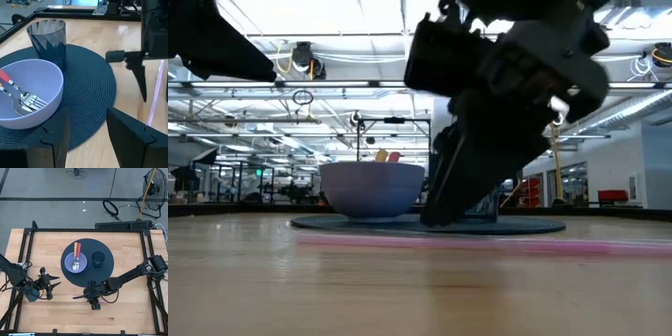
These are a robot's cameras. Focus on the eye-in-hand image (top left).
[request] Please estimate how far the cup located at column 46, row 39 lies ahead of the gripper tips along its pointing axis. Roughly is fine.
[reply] about 238 millimeters
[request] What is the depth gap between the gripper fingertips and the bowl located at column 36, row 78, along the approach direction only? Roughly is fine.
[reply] about 203 millimeters
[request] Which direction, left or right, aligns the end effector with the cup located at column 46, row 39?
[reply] left
